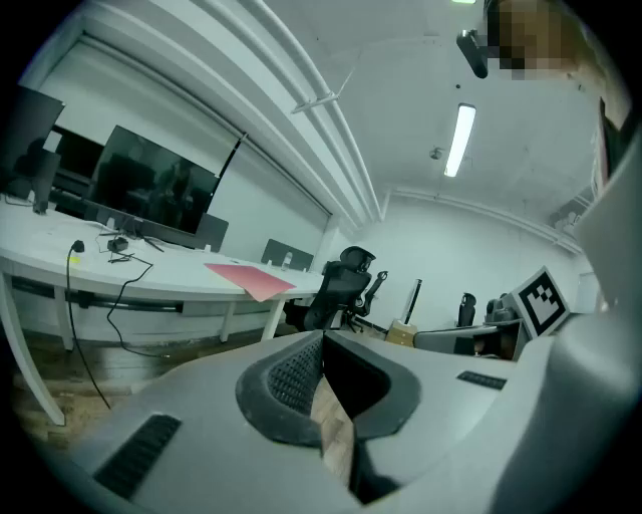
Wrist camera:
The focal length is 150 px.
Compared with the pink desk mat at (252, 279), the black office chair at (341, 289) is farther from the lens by 0.38 m.
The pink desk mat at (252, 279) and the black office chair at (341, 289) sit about 0.62 m from each other.
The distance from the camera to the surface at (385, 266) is 2.63 m.
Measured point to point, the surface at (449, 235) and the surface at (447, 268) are 0.59 m apart.
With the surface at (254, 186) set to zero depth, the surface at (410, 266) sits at 1.29 m.
